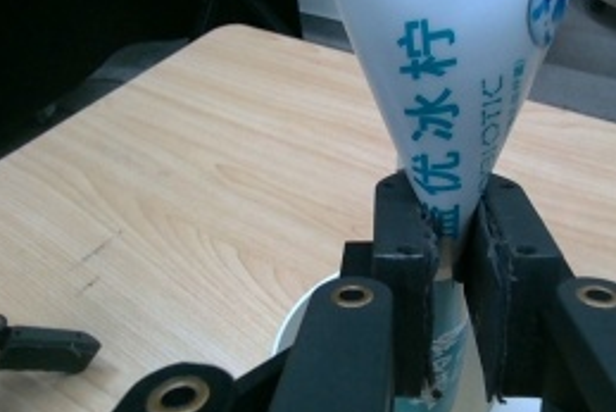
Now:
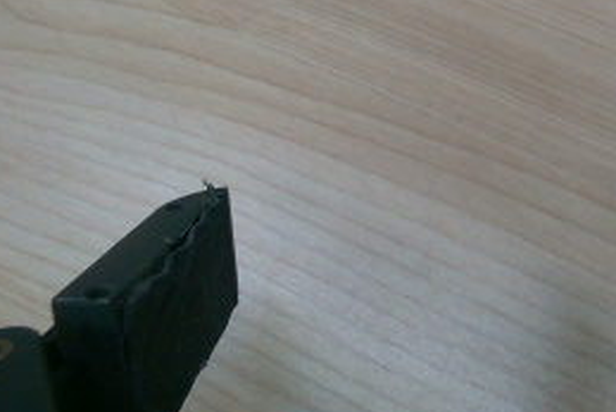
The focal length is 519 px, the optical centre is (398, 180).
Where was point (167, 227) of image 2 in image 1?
on the gripper
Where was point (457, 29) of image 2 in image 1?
out of view
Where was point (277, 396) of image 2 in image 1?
out of view
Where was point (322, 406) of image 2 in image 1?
out of view
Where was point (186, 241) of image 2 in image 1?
on the gripper
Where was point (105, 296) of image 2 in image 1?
on the gripper
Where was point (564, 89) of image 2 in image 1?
out of view
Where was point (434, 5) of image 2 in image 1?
out of view
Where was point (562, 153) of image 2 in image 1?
out of view
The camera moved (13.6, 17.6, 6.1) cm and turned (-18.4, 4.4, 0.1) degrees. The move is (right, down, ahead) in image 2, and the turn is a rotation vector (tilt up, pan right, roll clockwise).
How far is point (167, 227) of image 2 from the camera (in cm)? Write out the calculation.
In image 1: it moves with the camera, so can't triangulate
Depth: about 7.7 cm
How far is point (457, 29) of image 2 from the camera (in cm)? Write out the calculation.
In image 1: out of view, so can't triangulate
Depth: about 15.9 cm
